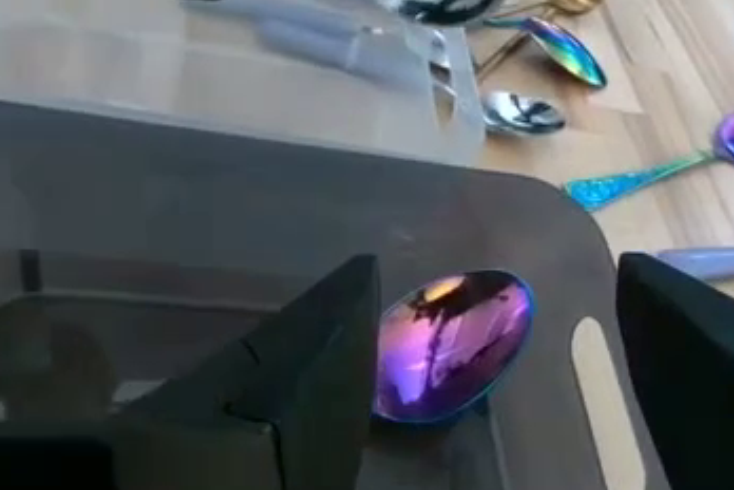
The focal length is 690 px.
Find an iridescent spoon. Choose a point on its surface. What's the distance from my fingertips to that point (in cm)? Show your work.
Where the fingertips would meet: at (510, 278), depth ≈ 10.9 cm
Iridescent spoon: at (456, 326), depth ≈ 21.6 cm
Forward = object depth - fingertip depth = 21.6 - 10.9 = 10.7 cm
Right of the fingertips ≈ -0.6 cm
Down from the fingertips ≈ 3.3 cm
Straight-line distance = √(forward² + right² + down²) = √(10.7² + (-0.6)² + 3.3²) = 11.2 cm
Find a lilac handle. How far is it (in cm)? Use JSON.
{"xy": [732, 260], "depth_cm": 35.2}
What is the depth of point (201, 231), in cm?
21.8
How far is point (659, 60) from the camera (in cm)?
48.5
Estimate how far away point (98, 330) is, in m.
0.220
